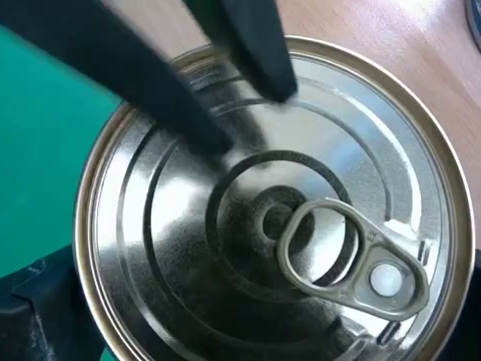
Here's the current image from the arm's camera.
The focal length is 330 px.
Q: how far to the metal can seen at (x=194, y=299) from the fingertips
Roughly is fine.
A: ~4 cm.
